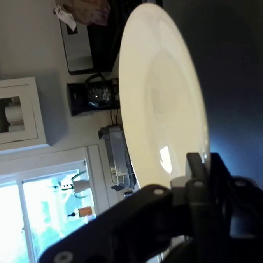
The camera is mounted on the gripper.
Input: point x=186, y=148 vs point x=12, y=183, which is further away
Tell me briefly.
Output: Point x=12, y=183 is further.
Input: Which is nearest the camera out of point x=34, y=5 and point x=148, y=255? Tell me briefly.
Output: Point x=148, y=255, I think.
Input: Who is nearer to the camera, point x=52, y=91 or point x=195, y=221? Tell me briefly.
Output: Point x=195, y=221.
